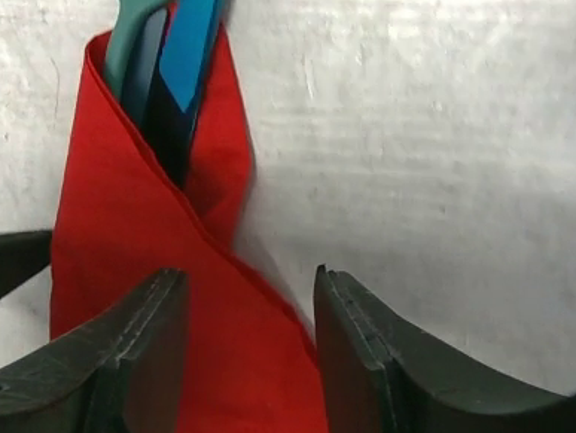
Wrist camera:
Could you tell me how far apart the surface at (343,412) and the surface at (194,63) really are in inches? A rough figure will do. About 4 in.
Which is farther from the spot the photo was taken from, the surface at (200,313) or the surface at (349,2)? the surface at (200,313)
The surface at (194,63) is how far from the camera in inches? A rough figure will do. 7 in from the camera.
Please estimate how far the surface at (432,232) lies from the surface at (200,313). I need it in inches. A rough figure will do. Around 3 in.
